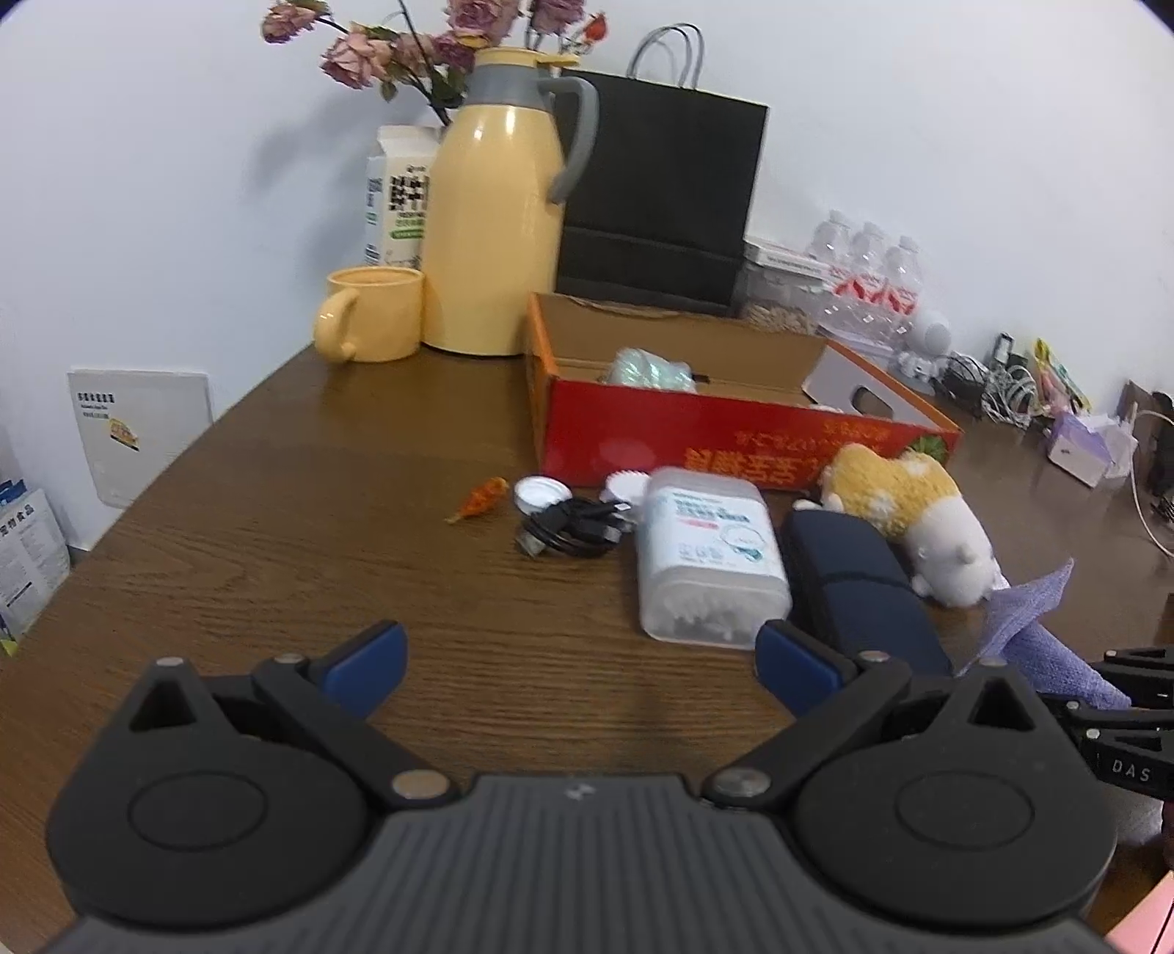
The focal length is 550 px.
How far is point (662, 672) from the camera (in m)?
0.227
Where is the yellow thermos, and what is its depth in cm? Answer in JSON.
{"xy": [499, 213], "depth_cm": 45.6}
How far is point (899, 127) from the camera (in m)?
0.593
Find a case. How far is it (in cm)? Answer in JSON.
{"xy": [858, 580], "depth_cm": 25.0}
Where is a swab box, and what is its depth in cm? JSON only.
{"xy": [704, 550], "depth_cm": 23.3}
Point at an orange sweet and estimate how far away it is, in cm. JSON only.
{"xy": [480, 499], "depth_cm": 29.8}
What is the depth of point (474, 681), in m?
0.209
